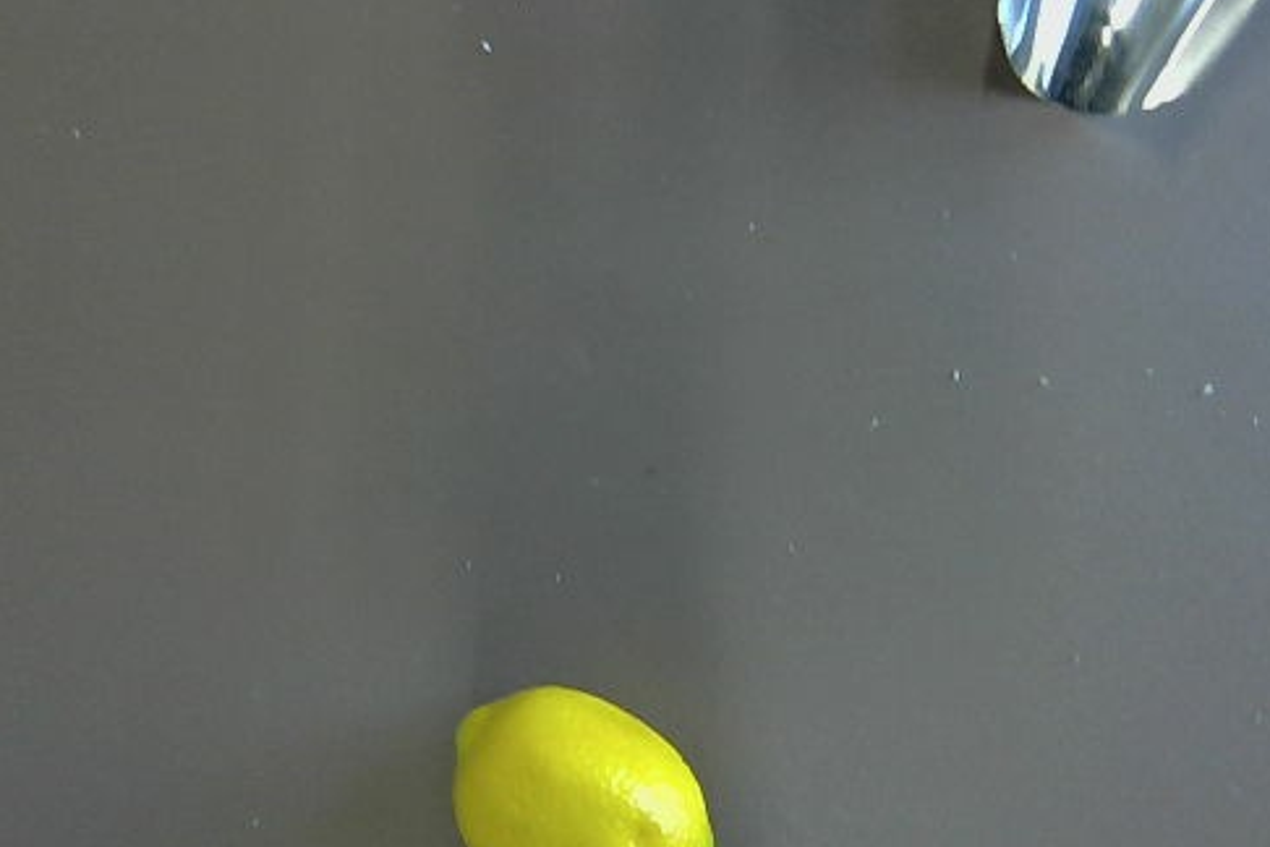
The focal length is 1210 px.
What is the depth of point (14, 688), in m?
0.459
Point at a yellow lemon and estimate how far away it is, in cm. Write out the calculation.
Position in the image: (581, 809)
Edge pixels: (467, 845), (690, 771)
Apparent span = √((690 − 467)² + (845 − 771)²) = 235 px
Actual span ≈ 7.5 cm
Depth = focal length × actual span / apparent span = 1210 × 7.5 / 235 = 38.6 cm
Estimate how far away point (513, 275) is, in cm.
44.2
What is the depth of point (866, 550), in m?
0.414
